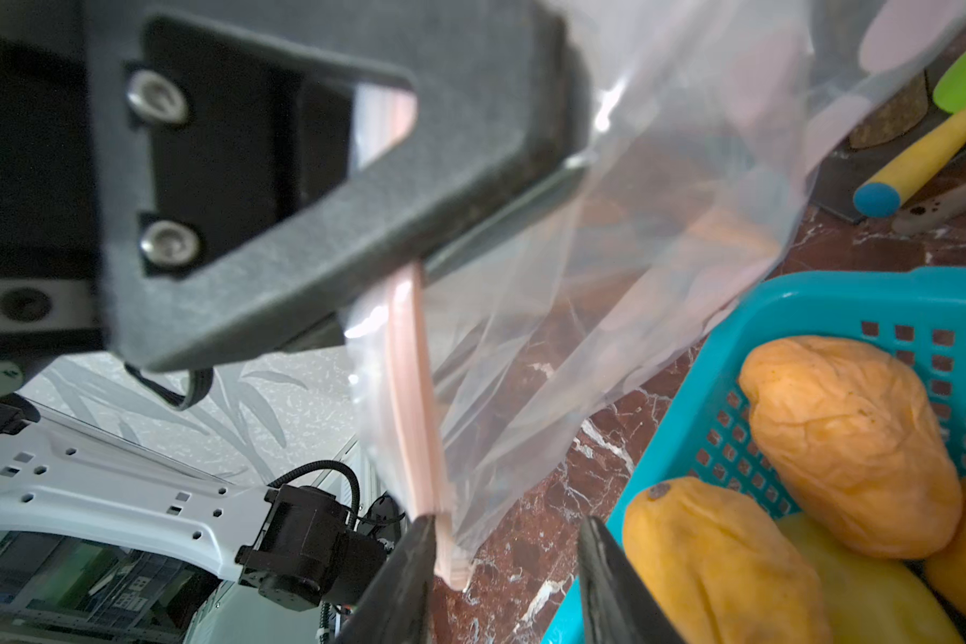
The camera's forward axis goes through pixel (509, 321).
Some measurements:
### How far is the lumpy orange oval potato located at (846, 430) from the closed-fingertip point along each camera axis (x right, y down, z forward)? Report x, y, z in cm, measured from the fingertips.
(13.1, -1.3, 4.3)

